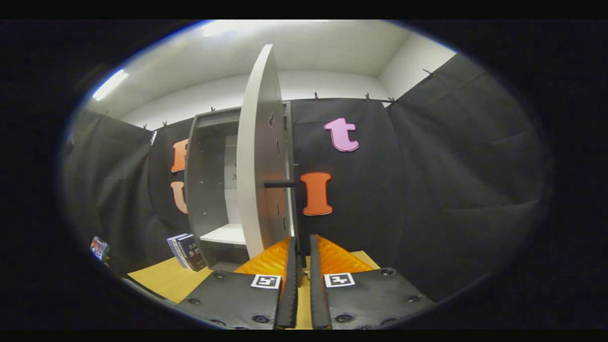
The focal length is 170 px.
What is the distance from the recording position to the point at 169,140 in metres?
1.017

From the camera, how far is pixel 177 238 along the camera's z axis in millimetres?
578

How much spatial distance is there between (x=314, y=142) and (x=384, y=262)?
3.425 ft

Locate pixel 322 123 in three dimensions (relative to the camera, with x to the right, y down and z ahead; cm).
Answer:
(12.3, -36.8, 107.0)

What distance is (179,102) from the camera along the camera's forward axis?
5.170ft

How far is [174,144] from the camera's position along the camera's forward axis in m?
1.010

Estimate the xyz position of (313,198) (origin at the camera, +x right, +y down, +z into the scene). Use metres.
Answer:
(0.060, 0.193, 0.993)

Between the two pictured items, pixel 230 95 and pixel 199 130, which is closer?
pixel 199 130

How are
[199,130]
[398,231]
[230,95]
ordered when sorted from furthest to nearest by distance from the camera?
[230,95]
[398,231]
[199,130]

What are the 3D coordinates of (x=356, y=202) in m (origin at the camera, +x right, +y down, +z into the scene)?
(0.324, 0.223, 0.972)

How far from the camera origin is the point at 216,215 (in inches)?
25.65

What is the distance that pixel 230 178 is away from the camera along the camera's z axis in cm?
78.3

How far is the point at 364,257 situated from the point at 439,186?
646mm

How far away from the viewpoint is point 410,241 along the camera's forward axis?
832mm

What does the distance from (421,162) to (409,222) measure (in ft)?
1.490

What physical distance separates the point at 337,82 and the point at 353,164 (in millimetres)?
1554

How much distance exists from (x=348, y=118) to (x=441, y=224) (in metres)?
0.984

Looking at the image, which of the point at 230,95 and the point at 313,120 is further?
the point at 230,95

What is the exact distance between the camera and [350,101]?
1.118 meters

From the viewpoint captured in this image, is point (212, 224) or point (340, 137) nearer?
point (212, 224)

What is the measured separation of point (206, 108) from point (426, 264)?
2590mm

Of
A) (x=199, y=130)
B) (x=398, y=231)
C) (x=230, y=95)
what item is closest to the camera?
(x=199, y=130)

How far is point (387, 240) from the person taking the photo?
0.901 metres
